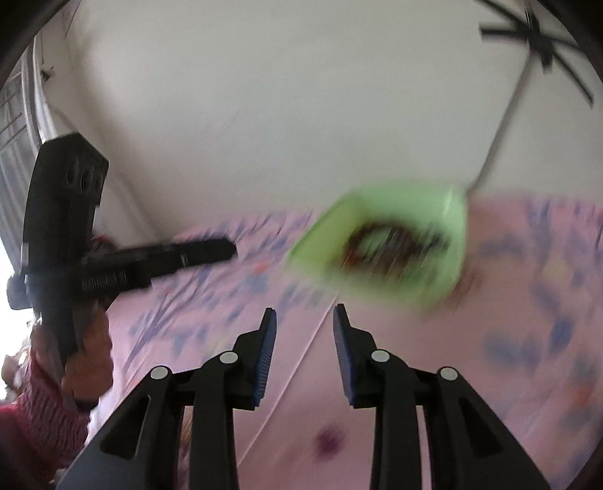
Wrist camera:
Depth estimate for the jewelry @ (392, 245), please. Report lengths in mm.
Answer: It's about 261 millimeters away.
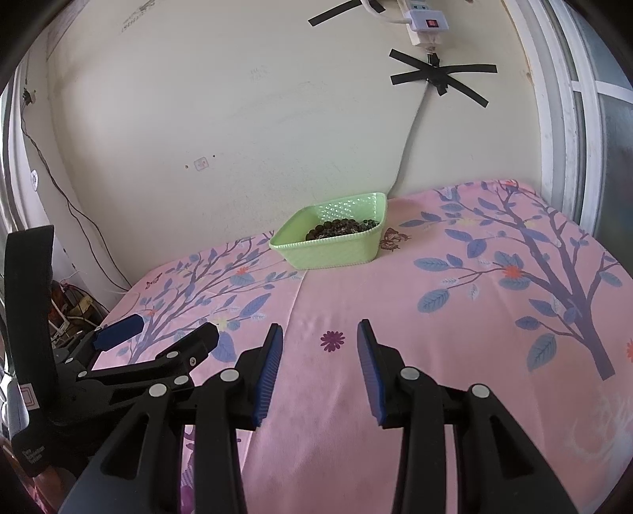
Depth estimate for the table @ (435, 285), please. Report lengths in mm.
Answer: It's about 253 millimeters away.
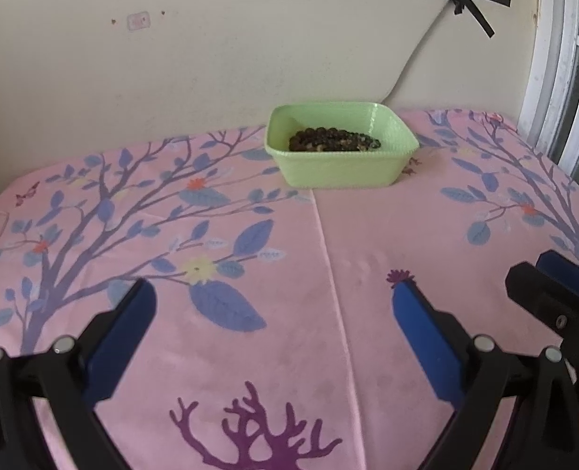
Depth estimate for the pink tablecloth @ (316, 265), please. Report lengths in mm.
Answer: It's about 249 millimeters away.
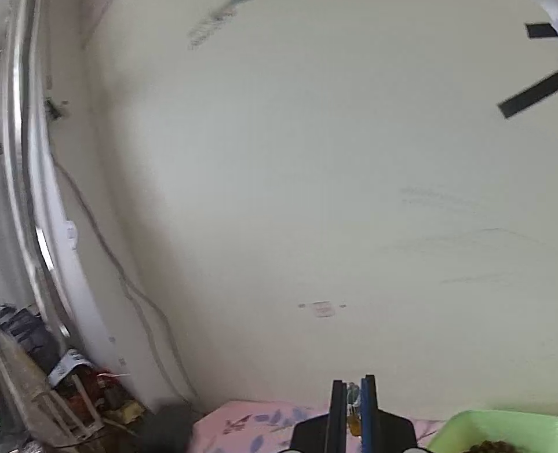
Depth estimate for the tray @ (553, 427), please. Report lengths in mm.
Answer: It's about 268 millimeters away.
